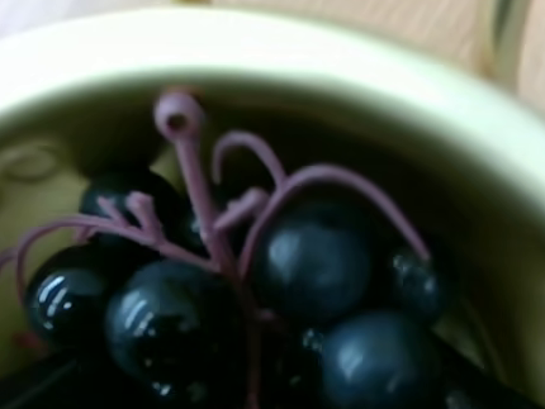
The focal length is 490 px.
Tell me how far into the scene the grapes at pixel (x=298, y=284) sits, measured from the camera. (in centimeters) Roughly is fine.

Roughly 8 centimeters.

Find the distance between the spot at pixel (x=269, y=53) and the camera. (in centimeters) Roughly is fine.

Depth: 7 centimeters.

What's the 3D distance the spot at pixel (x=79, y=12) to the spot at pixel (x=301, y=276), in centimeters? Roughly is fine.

Somewhere around 13 centimeters.

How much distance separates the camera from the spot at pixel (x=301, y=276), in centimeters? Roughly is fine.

Around 8 centimeters.

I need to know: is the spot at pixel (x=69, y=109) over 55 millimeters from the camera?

yes

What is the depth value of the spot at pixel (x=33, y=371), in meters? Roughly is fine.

0.09 meters.

